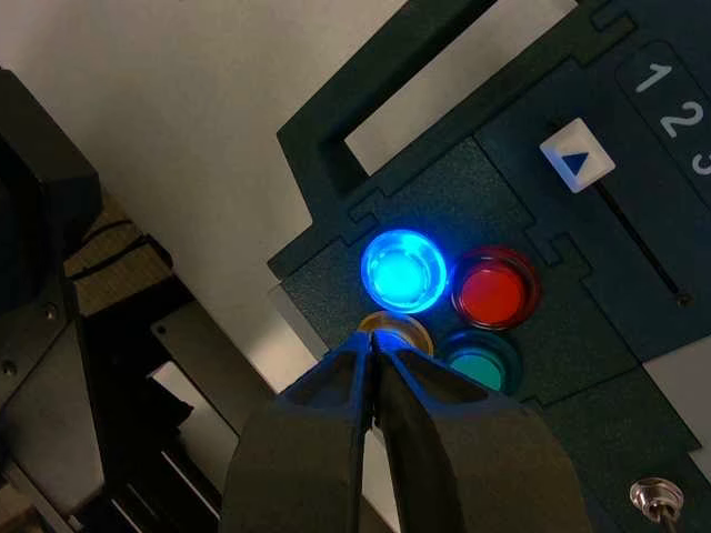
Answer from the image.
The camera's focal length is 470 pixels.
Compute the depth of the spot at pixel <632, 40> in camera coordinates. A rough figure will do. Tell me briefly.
0.14 m, roughly.
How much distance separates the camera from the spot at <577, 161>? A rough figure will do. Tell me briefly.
Its depth is about 0.14 m.
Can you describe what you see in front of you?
Your gripper is reaching over a dark panel that has a cluster of coloured round buttons and a slider with numbers beside it. The panel has a carrying handle and rests on a pale surface. Some dark equipment is visible at the left.
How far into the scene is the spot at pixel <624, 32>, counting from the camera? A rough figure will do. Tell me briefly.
Depth: 0.14 m.
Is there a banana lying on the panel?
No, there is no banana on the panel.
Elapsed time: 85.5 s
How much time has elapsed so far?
85.5 seconds
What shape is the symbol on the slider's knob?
A triangle
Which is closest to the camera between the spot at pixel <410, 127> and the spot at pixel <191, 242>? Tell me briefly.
The spot at pixel <410, 127> is closest.
